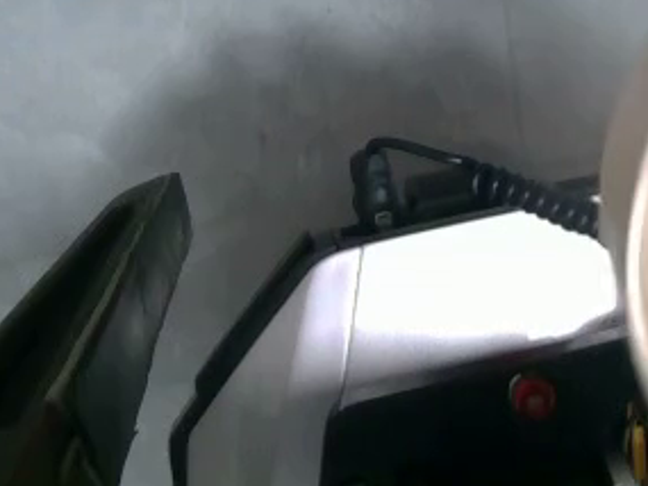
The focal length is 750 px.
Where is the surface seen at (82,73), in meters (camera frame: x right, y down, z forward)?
(-0.199, -0.141, 0.641)

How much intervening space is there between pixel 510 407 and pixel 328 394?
0.380 ft

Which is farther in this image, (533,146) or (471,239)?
(533,146)

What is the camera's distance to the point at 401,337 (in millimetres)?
452

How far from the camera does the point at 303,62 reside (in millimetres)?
649

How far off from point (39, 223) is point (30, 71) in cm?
12.7

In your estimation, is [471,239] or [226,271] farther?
[226,271]

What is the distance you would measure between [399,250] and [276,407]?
0.410 feet

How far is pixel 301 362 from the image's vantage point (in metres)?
0.458

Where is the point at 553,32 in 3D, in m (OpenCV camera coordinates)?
(0.209, -0.192, 0.656)

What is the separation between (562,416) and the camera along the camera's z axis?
18.57 inches

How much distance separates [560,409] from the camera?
1.538 feet

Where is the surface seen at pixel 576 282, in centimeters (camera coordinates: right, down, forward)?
(15.5, 2.5, 44.3)

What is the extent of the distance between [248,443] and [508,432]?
0.165 metres

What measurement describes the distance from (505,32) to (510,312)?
0.314 m

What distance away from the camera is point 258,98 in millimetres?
653

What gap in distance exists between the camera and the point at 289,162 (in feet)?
2.184

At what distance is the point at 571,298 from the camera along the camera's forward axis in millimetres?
447

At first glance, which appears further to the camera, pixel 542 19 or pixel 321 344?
pixel 542 19

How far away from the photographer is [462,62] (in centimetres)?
65.6

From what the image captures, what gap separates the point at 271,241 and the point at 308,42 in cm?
17.9
